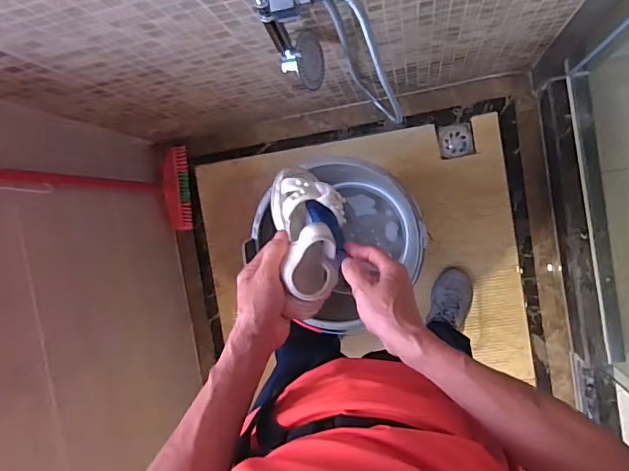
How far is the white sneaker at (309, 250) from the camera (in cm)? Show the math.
Edge pixels: (301, 168), (315, 313)
Real span across the view: about 18.1 cm
Span in the image = sqrt((315 - 301)^2 + (313 - 168)^2) = 146 px
Focal length: about 470 px
Distance from the camera = focal length * real span / span in the image = 470 * 18.1 / 146 = 58.3 cm
